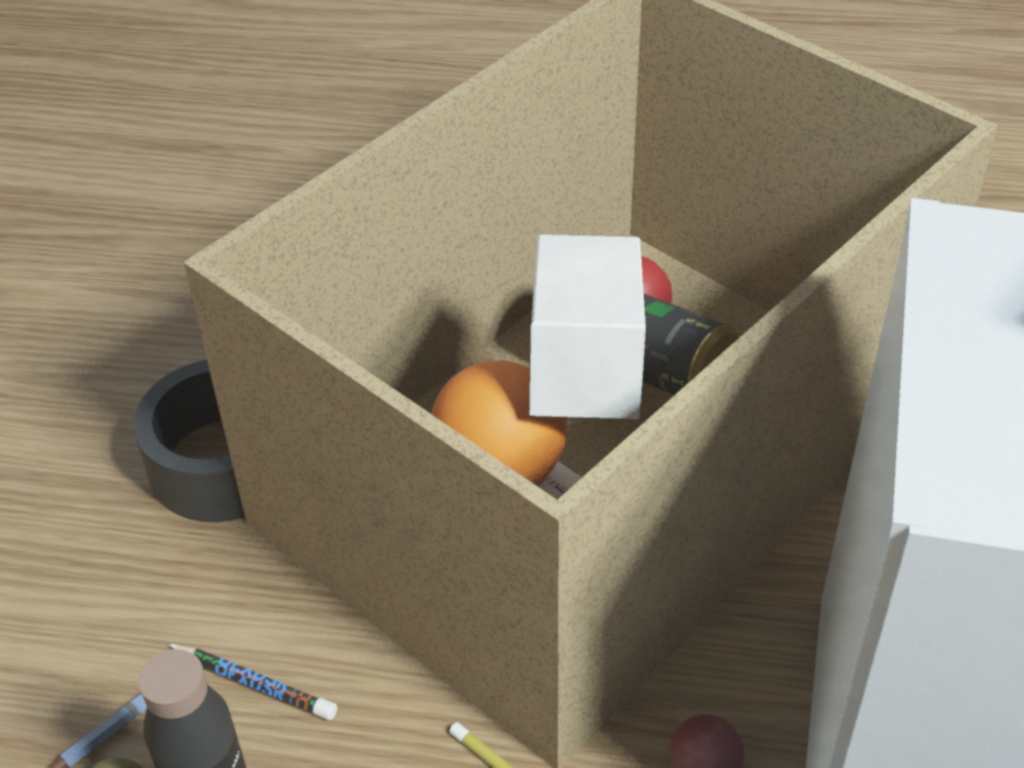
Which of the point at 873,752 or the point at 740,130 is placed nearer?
the point at 873,752

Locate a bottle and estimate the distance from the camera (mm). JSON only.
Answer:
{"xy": [186, 715], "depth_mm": 697}

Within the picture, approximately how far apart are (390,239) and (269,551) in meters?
0.21

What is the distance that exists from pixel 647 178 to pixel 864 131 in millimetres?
201

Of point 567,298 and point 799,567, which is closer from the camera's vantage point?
point 567,298

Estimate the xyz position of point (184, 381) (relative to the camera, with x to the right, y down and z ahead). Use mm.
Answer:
(-212, -2, 953)

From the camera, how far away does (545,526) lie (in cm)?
65.9

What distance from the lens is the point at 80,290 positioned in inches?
42.68

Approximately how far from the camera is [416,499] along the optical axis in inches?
28.98

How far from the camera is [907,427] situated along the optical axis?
56.4cm

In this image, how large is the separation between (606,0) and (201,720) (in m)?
0.51

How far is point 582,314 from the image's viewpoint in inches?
29.46

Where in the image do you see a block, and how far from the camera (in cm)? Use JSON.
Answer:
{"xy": [587, 327], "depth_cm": 74.1}

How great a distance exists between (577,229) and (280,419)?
32.8 centimetres

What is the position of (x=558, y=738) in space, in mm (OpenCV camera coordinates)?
(25, 188, 781)

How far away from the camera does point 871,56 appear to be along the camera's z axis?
49.99 inches

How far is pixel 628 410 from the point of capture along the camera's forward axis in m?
0.77

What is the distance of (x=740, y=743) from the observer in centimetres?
78.2

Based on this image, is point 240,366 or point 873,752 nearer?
point 873,752
